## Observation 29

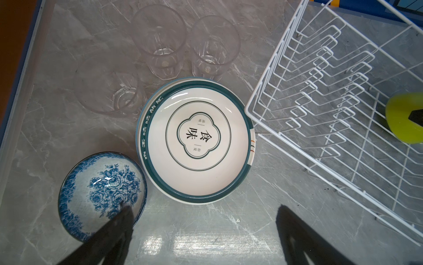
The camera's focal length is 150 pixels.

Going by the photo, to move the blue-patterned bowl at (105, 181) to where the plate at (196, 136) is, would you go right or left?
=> right
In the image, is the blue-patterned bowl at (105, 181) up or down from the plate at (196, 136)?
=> down
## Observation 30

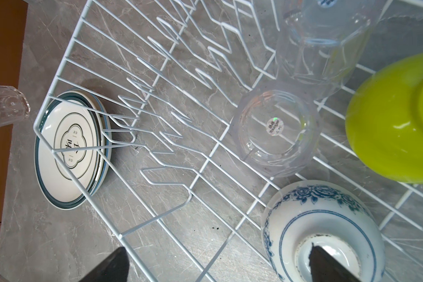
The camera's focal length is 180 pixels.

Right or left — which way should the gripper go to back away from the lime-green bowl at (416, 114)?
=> left
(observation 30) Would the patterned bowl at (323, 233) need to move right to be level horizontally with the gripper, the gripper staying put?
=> No.
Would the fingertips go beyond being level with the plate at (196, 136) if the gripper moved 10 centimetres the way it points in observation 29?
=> No.
